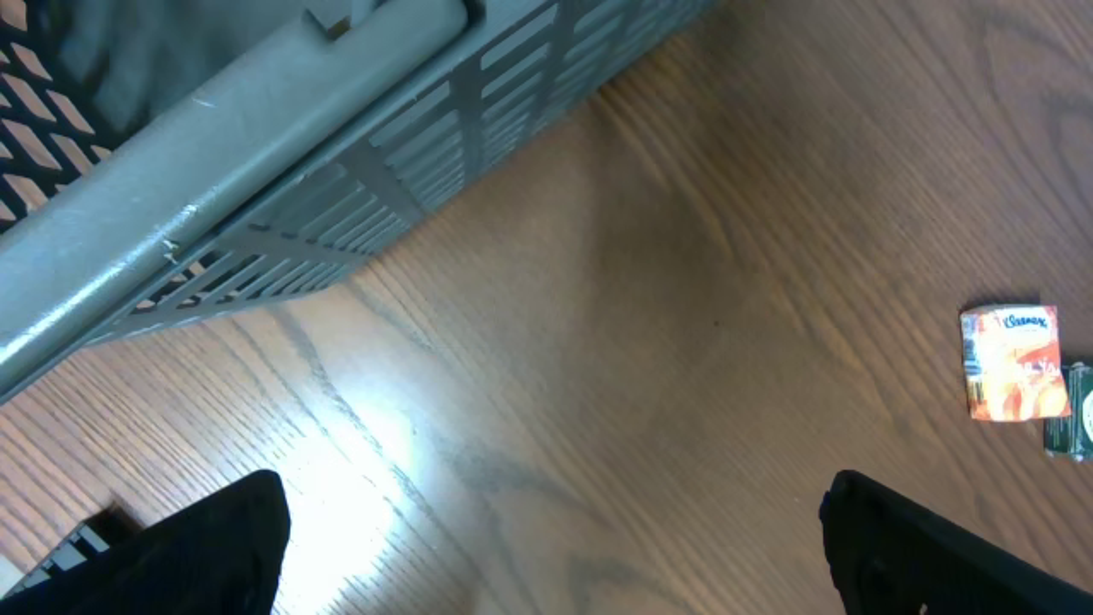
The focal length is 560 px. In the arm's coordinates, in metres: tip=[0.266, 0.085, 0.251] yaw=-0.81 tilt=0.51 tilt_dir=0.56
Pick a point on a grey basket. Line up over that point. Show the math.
Grey basket: pixel (248, 197)
Spot straight below the gripper: (503, 379)
Error right in the picture ~ -0.064 m
Error up in the picture ~ 0.059 m
Picture right, in the arm's axes = (cos(yaw), sin(yaw)) = (cos(-0.81), sin(-0.81)) = (0.689, -0.724)
Picture up, in the arm's axes = (-sin(yaw), cos(yaw)) = (0.724, 0.689)
Move = error right * picture right + error up * picture up = -0.064 * (0.689, -0.724) + 0.059 * (0.724, 0.689) = (-0.001, 0.087) m
New position = tip + move = (0.266, 0.085) + (-0.001, 0.087) = (0.265, 0.172) m
Length of the move = sqrt((-0.001)**2 + 0.087**2) = 0.087 m
Lined up before moving (within 0.02 m)? 0.087 >= 0.02, so no
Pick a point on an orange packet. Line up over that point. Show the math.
Orange packet: pixel (1011, 332)
Spot straight below the gripper: (503, 379)
Error right in the picture ~ 0.326 m
Error up in the picture ~ 0.033 m
Picture right, in the arm's axes = (cos(yaw), sin(yaw)) = (cos(-0.81), sin(-0.81)) = (0.689, -0.724)
Picture up, in the arm's axes = (-sin(yaw), cos(yaw)) = (0.724, 0.689)
Move = error right * picture right + error up * picture up = 0.326 * (0.689, -0.724) + 0.033 * (0.724, 0.689) = (0.249, -0.213) m
New position = tip + move = (0.266, 0.085) + (0.249, -0.213) = (0.515, -0.128) m
Length of the move = sqrt(0.249**2 + (-0.213)**2) = 0.328 m
Lined up before moving (within 0.02 m)? 0.328 >= 0.02, so no
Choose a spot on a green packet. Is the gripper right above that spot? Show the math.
Green packet: pixel (1068, 433)
Spot straight below the gripper: (503, 379)
Error right in the picture ~ 0.379 m
Error up in the picture ~ -0.034 m
Picture right, in the arm's axes = (cos(yaw), sin(yaw)) = (cos(-0.81), sin(-0.81)) = (0.689, -0.724)
Picture up, in the arm's axes = (-sin(yaw), cos(yaw)) = (0.724, 0.689)
Move = error right * picture right + error up * picture up = 0.379 * (0.689, -0.724) + (-0.034) * (0.724, 0.689) = (0.237, -0.298) m
New position = tip + move = (0.266, 0.085) + (0.237, -0.298) = (0.503, -0.213) m
Length of the move = sqrt(0.237**2 + (-0.298)**2) = 0.381 m
Lined up (within 0.02 m)? 0.381 >= 0.02, so no
